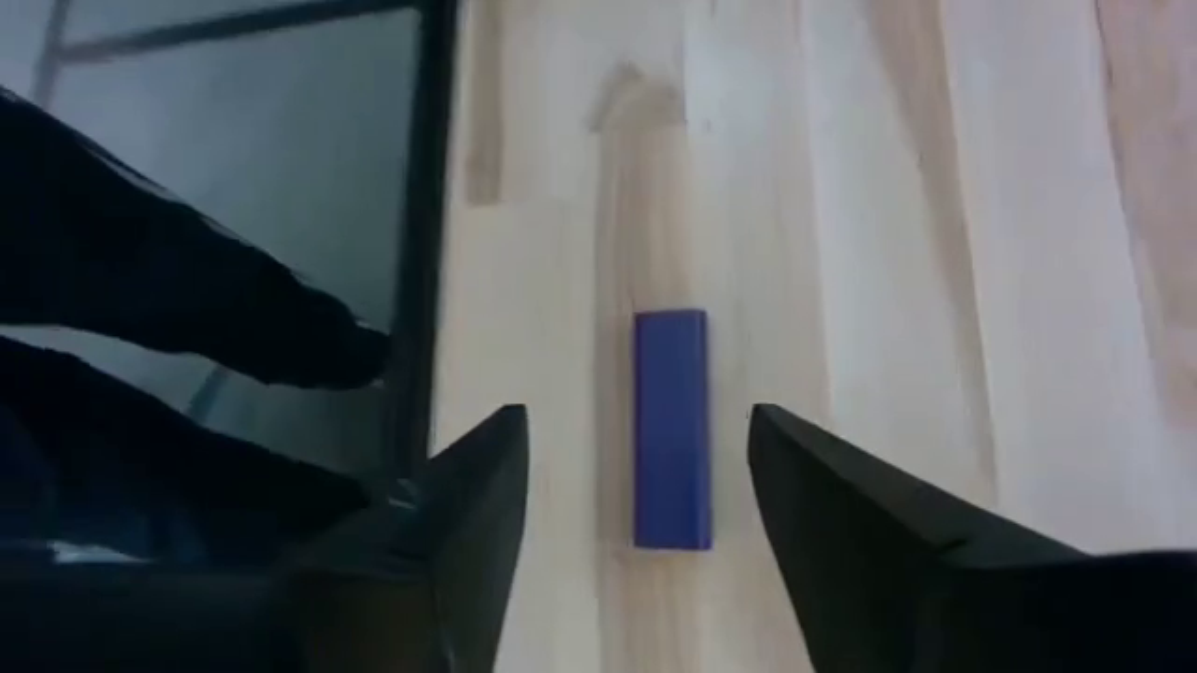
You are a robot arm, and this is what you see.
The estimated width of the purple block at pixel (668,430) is 2.4 cm.
